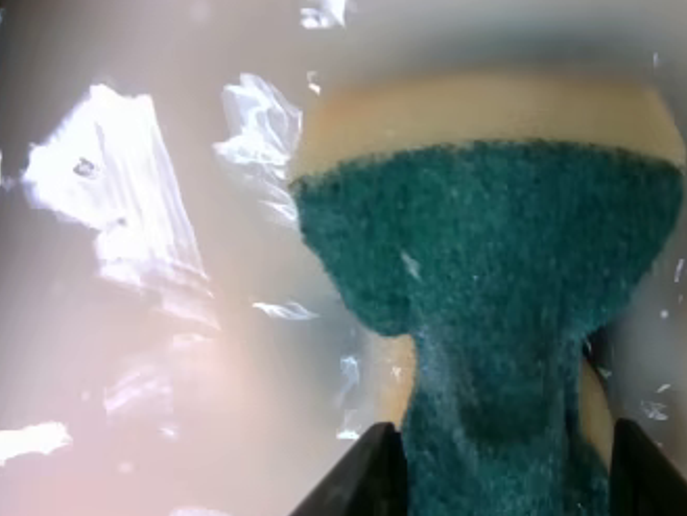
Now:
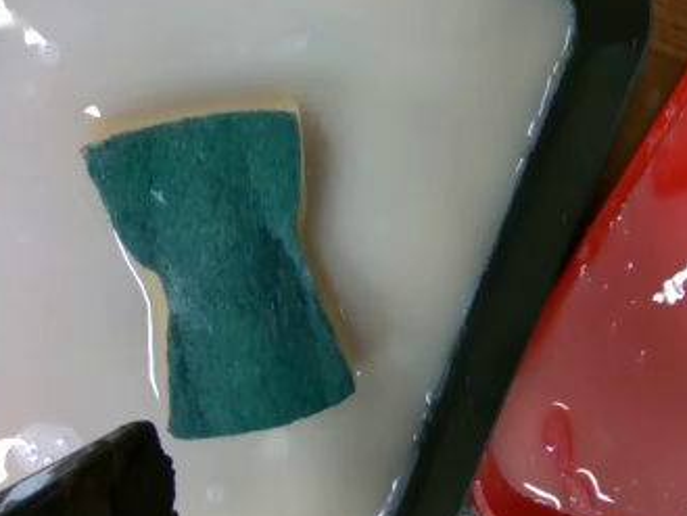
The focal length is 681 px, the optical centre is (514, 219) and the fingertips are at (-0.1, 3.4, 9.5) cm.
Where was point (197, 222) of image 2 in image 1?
[467, 326]
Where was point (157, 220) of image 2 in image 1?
[411, 295]
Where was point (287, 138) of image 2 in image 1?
[647, 218]
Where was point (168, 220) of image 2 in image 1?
[424, 302]
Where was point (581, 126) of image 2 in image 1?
out of view
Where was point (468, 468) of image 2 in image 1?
out of view
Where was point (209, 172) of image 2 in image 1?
[503, 251]
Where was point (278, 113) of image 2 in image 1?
[650, 163]
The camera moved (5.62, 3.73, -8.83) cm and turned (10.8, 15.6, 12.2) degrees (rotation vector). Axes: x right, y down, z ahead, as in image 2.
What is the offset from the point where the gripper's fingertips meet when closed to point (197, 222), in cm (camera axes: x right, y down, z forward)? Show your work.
Same point in image 1: (467, 326)
Lens distortion: small
Without the rotation = (467, 326) rotated by (-10.8, -15.6, -12.2) degrees = (307, 503)
Shift in y = 503 - 222 = 281 px
Pixels from centre = 503 - 219 = 284 px
Depth = (focal length × move down - pixels from centre × move ahead) / shift = (681 × 3.73 - 284 × (-8.83)) / 281 = (2540.13 - (-2507.72)) / 281 = 5047.85 / 281 = 18.0 cm
Right of the camera = (x - centre x) × depth / focal length = (197 - 514) × 18.0 / 681 = -8.4 cm
Down from the camera = (y - centre y) × depth / focal length = (222 - 219) × 18.0 / 681 = 0.1 cm
Offset = (right, down, depth) - fingertips = (-8.4, 0.1, 18.0) - (-0.1, 3.4, 9.5) = (-8.3, -3.3, 8.5) cm
Would the fingertips close on that exact spot? no
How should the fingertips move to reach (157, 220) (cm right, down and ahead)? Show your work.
Same point in image 1: (411, 295)
Lens distortion: small
Without the rotation = (411, 295) rotated by (-10.8, -15.6, -12.2) degrees = (236, 486)
Shift in y = 486 - 220 = 266 px
Pixels from centre = 486 - 219 = 267 px
Depth = (focal length × move down - pixels from centre × move ahead) / shift = (681 × 3.73 - 267 × (-8.83)) / 266 = (2540.13 - (-2357.61)) / 266 = 4897.74 / 266 = 18.4 cm
Right of the camera = (x - centre x) × depth / focal length = (157 - 514) × 18.4 / 681 = -9.6 cm
Down from the camera = (y - centre y) × depth / focal length = (220 - 219) × 18.4 / 681 = 0.0 cm
Offset = (right, down, depth) - fingertips = (-9.6, 0.0, 18.4) - (-0.1, 3.4, 9.5) = (-9.5, -3.4, 8.9) cm
Would the fingertips close on that exact spot? no
